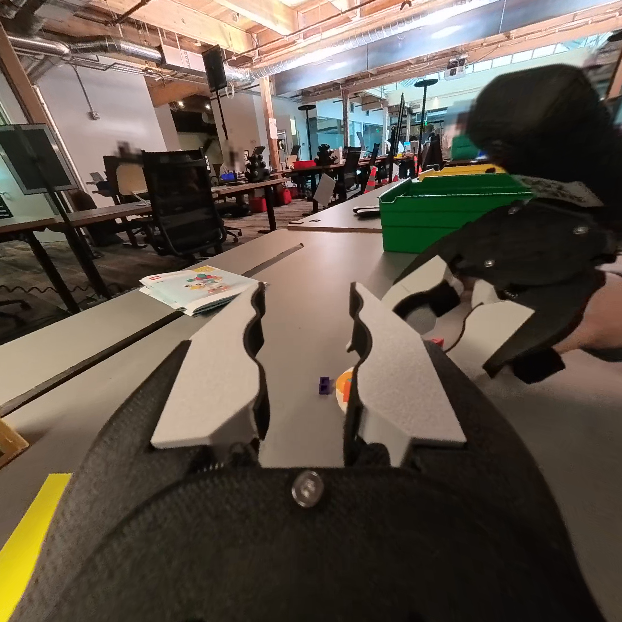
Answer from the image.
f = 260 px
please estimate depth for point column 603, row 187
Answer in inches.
~5 inches.
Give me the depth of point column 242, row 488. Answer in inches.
~2 inches.
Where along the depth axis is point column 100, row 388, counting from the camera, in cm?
~25 centimeters.
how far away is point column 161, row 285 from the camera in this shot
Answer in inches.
~16 inches.
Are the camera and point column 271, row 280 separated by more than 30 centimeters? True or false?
True.
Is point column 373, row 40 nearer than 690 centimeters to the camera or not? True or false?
True.
